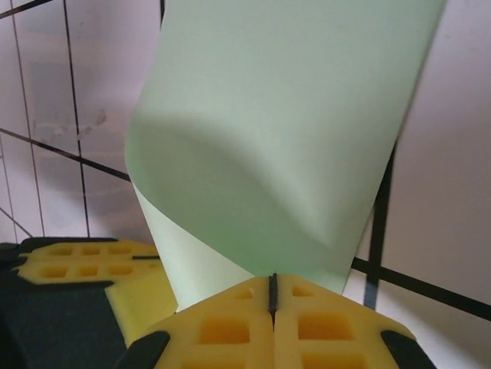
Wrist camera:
The photo places the paper at pixel (284, 115) at a depth of 108 millimetres.
The side offset from the fingertips to the paper at pixel (284, 115) works out to 3 millimetres to the right.
